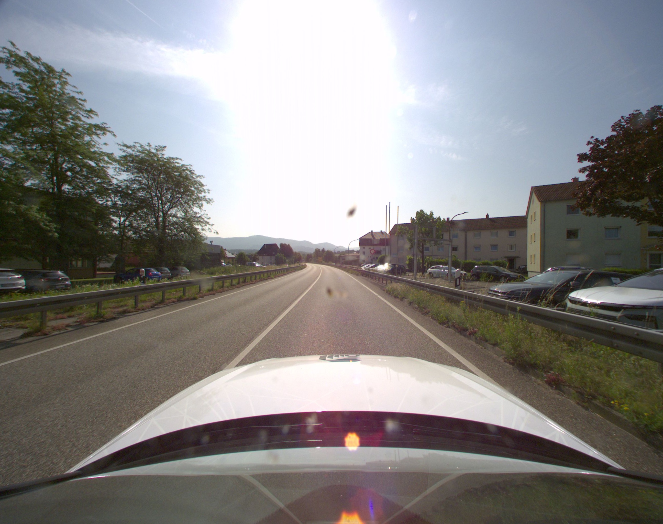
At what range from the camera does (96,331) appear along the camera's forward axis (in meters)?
5.91

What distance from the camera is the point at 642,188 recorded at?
36.3ft

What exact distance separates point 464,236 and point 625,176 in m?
39.5

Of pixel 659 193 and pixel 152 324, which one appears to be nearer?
pixel 152 324

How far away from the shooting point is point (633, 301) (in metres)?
4.24

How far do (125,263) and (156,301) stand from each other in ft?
81.1

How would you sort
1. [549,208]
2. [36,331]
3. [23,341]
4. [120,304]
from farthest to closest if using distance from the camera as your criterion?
[549,208] → [120,304] → [36,331] → [23,341]

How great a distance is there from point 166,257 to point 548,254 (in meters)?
46.2

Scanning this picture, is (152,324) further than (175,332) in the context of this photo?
Yes

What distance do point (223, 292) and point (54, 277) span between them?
1138cm

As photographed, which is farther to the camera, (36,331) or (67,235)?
(67,235)

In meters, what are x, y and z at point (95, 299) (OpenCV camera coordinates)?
(-6.43, 1.02, 6.62)

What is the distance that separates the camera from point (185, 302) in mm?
10086

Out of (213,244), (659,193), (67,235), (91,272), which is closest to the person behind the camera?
(659,193)

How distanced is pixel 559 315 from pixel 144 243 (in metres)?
37.2

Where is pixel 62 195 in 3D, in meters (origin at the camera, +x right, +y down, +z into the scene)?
(-22.59, -5.28, 20.50)

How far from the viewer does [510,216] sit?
50594mm

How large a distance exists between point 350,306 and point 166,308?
6367 millimetres

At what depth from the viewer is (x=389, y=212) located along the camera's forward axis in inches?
1065

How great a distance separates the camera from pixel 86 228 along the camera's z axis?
857 inches

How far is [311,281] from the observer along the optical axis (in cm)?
2005

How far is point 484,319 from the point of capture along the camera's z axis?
5.23 metres

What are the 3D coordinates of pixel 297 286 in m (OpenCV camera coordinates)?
(-2.47, 1.65, 15.94)
